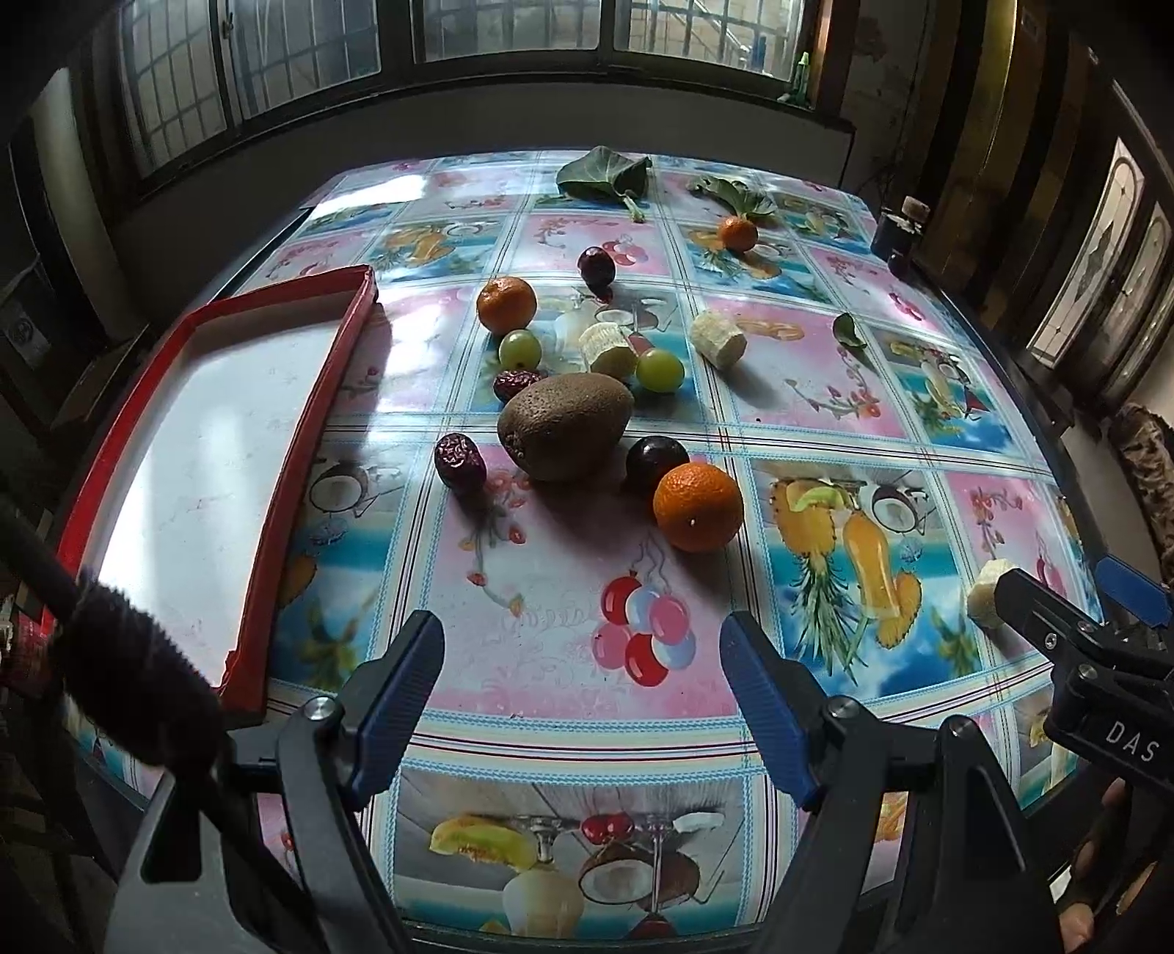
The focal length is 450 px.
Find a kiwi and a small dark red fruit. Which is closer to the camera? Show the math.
Kiwi: at (560, 428), depth ≈ 17.6 cm
Small dark red fruit: at (596, 266), depth ≈ 28.3 cm
Compare the depths: 17.6 < 28.3
Closer to the camera: kiwi
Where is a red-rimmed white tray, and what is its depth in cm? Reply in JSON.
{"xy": [246, 376], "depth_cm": 24.7}
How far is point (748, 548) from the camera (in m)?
0.190
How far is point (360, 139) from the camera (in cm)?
88.7
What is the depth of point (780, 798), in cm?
12.7
